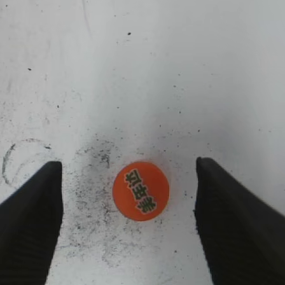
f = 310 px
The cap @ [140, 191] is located 35 millimeters from the end effector's fingertips.
